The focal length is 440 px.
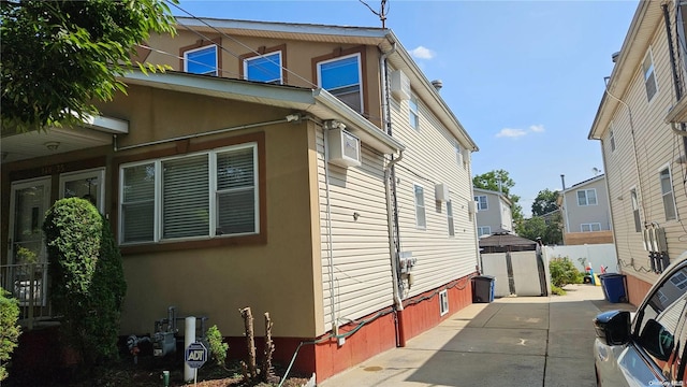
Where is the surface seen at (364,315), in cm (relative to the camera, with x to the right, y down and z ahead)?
(32, 189, 676)

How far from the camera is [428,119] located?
11758 millimetres

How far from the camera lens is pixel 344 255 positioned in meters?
6.27

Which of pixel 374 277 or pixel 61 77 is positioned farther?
pixel 374 277

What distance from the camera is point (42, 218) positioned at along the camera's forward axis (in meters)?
7.71

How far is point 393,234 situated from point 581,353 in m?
3.55

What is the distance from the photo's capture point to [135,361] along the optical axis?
5898mm

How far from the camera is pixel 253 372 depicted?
4973 mm

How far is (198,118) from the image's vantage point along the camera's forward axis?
6.48 metres

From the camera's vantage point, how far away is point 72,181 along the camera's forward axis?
7.42m

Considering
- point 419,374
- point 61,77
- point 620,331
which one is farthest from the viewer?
point 419,374

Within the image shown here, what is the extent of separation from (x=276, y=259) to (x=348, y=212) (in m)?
1.43

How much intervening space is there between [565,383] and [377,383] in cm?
233

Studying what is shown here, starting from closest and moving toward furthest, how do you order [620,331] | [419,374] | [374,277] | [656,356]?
[656,356]
[620,331]
[419,374]
[374,277]

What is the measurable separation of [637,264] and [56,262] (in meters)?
13.3

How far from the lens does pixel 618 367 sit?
2.63 metres

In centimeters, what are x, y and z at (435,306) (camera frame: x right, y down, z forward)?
(216, 267, 1027)

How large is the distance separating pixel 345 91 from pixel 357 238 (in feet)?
11.1

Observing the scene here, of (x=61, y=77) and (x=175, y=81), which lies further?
(x=175, y=81)

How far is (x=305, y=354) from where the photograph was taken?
5.41 metres

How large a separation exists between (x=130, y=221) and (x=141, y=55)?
671 cm

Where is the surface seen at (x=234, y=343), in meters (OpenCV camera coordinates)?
(-1.44, 1.99, 5.78)

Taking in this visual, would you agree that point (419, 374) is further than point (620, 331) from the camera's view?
Yes
